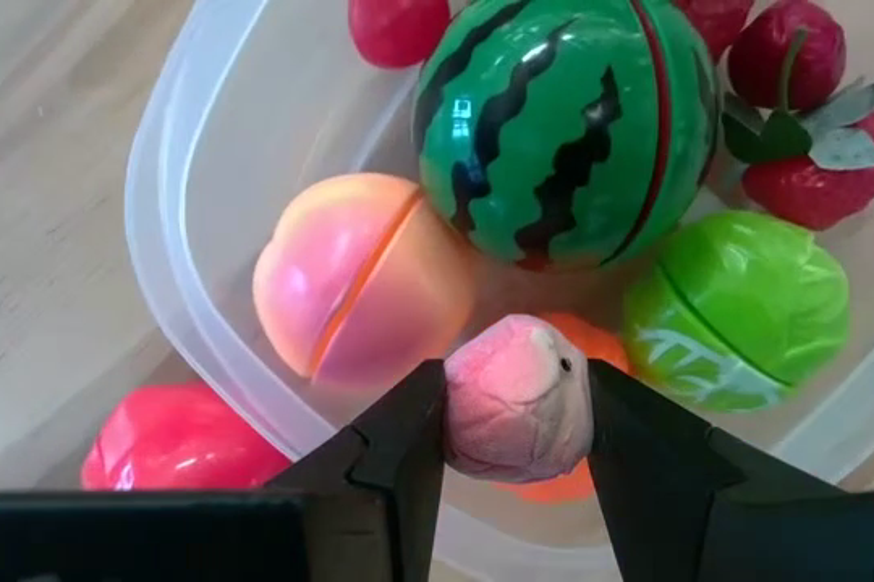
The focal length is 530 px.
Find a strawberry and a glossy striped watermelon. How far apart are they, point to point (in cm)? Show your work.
Strawberry: pixel (724, 23), depth: about 11.4 cm
Glossy striped watermelon: pixel (565, 107), depth: about 9.0 cm
Difference in the image plane: about 4.8 cm
Depth difference = 11.4 - 9.0 = 2.4 cm
Total distance = sqrt(difference in the image plane^2 + depth difference^2) = sqrt(4.8^2 + 2.4^2) = 5.4 cm
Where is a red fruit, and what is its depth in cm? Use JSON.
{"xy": [759, 83], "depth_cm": 11.7}
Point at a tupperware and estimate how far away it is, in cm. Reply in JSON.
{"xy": [274, 113], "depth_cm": 14.8}
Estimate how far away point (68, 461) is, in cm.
17.3
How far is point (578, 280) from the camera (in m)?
0.16
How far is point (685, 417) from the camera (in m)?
0.08
